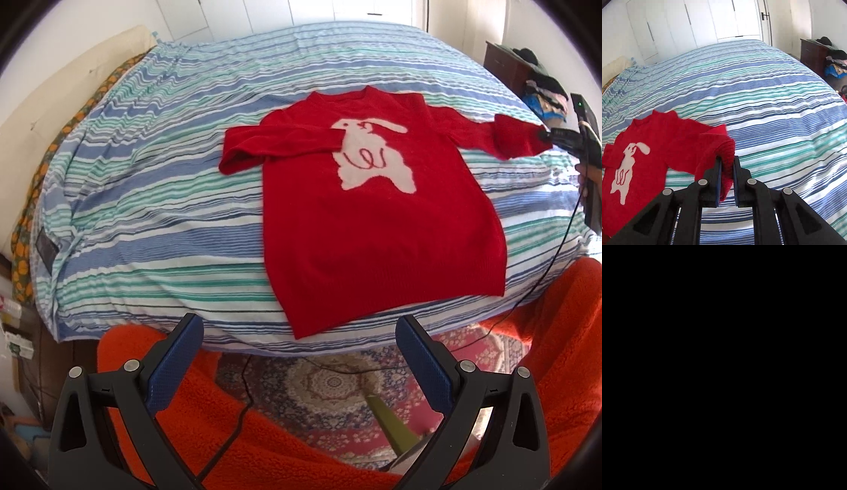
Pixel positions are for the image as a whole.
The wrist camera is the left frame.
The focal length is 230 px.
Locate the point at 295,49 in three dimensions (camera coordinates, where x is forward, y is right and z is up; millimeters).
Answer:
(708, -12, 836)

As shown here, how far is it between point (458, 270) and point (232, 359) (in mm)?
695

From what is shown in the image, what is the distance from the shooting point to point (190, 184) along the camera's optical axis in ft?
1.286

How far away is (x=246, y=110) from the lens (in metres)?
0.484

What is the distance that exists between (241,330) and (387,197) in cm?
25.5

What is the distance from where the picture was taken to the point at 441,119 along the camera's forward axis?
14.38 inches

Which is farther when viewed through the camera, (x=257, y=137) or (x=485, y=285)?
(x=257, y=137)

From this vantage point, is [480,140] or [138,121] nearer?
[480,140]

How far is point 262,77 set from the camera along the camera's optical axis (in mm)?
581

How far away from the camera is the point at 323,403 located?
1.891ft

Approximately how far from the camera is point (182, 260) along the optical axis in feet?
1.000

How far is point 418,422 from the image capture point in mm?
489

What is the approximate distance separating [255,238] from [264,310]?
0.313 ft

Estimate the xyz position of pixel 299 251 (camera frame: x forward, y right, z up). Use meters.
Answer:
(0.279, 0.001, -0.003)

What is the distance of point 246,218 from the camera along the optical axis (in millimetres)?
322

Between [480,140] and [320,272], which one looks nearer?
[320,272]

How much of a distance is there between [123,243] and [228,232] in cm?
24.1
